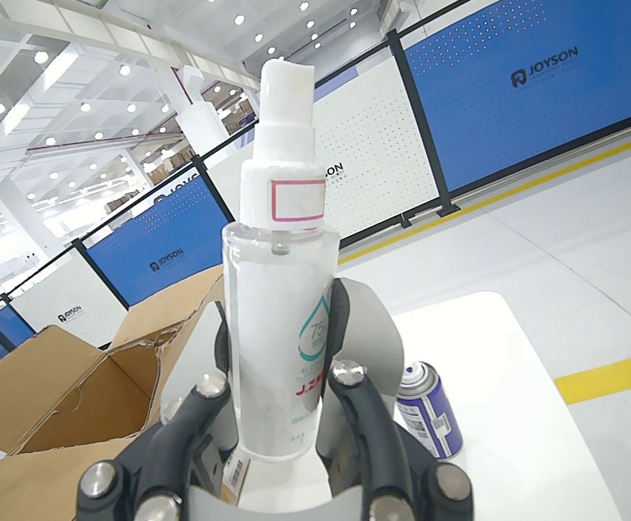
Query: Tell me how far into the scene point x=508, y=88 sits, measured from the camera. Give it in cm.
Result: 206.2 centimetres
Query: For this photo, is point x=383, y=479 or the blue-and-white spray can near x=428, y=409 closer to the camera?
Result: Point x=383, y=479
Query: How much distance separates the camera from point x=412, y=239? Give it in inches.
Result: 82.7 inches
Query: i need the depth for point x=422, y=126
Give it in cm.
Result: 220.9 centimetres
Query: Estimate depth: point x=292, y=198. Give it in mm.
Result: 90 millimetres
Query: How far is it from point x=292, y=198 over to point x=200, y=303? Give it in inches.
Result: 16.5 inches
